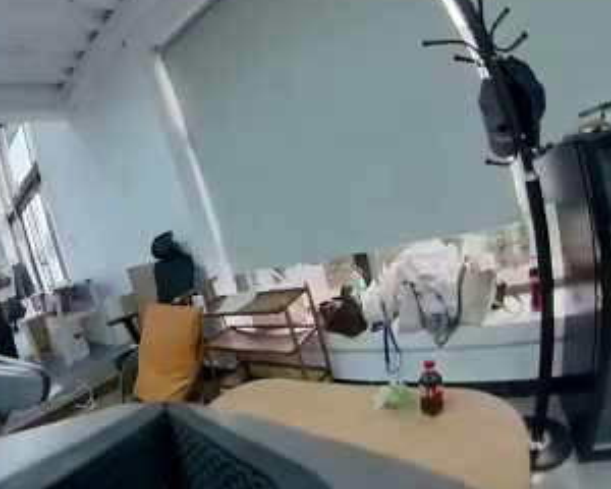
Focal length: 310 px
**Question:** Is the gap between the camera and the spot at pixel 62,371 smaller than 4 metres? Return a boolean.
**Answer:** True

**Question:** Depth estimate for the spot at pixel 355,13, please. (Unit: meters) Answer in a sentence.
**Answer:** Looking through the camera, the spot at pixel 355,13 is about 1.49 metres away.

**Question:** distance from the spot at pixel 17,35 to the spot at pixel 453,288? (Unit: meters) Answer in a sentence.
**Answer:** A string stretched from the spot at pixel 17,35 to the spot at pixel 453,288 would measure 3.11 metres.

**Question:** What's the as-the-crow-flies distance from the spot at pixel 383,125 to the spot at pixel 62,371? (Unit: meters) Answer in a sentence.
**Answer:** The distance separating the spot at pixel 383,125 and the spot at pixel 62,371 is roughly 3.06 metres.

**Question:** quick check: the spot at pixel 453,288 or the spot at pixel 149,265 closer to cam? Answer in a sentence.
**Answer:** For the spot at pixel 453,288 versus the spot at pixel 149,265, closer to the camera is the spot at pixel 453,288.

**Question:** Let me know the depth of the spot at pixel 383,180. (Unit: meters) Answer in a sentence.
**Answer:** The range from the camera to the spot at pixel 383,180 is 1.67 metres.

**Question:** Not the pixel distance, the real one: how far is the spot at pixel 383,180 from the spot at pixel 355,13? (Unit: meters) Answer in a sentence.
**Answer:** The real-world distance between the spot at pixel 383,180 and the spot at pixel 355,13 is approximately 0.87 metres.

